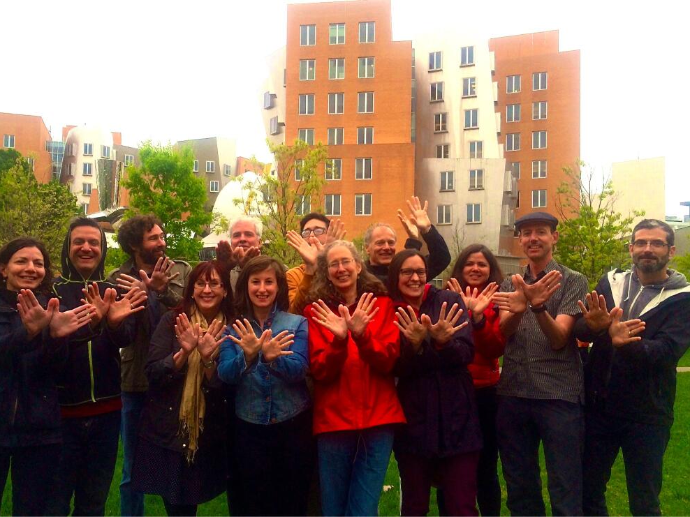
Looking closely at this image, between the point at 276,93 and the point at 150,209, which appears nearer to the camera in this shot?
the point at 150,209

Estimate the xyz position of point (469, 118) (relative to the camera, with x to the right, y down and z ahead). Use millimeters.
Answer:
(9478, -10672, 43199)

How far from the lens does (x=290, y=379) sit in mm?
3941

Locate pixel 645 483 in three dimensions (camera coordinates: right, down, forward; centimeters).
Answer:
(223, 167, 421)

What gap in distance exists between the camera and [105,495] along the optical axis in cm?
431

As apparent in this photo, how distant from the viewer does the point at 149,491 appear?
3.96 meters

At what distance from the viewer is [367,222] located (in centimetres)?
4085

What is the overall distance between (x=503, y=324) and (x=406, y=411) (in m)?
1.03

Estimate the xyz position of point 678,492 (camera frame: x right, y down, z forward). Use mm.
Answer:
(3715, 2614, 6333)

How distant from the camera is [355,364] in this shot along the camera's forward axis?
4.05 metres

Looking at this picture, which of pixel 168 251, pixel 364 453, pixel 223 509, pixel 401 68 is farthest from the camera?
pixel 401 68

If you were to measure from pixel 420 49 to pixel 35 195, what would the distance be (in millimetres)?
31587

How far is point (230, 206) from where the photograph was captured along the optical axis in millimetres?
47426

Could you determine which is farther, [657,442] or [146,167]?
[146,167]

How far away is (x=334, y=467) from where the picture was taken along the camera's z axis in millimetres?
3949

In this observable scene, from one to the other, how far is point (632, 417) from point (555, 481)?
763mm

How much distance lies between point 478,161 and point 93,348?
39569 millimetres

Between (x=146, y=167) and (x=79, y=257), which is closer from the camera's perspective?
(x=79, y=257)

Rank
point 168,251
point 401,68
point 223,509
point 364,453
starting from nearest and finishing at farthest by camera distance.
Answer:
point 364,453 < point 223,509 < point 168,251 < point 401,68

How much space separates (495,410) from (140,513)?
3138 millimetres

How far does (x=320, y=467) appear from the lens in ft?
13.2

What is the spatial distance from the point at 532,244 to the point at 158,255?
10.5 ft

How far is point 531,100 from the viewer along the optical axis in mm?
49770
